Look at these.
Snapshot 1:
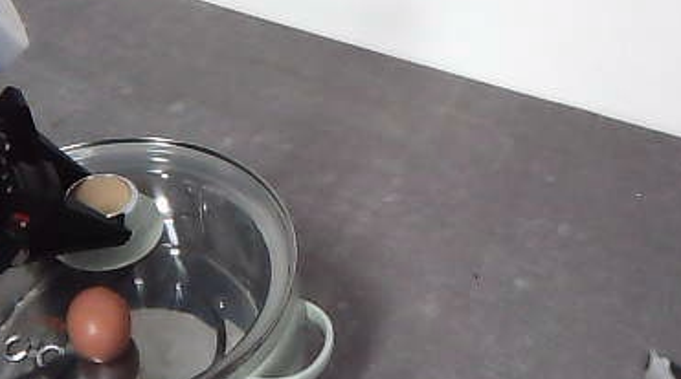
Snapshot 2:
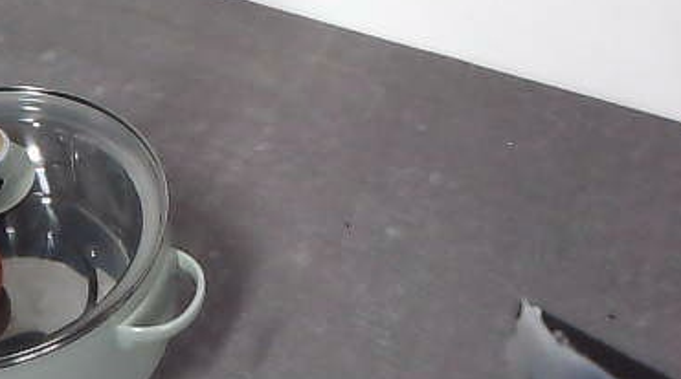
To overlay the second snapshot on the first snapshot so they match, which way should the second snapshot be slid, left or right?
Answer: Right
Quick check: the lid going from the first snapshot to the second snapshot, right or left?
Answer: Left
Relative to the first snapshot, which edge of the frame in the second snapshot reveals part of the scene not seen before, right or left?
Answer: Right
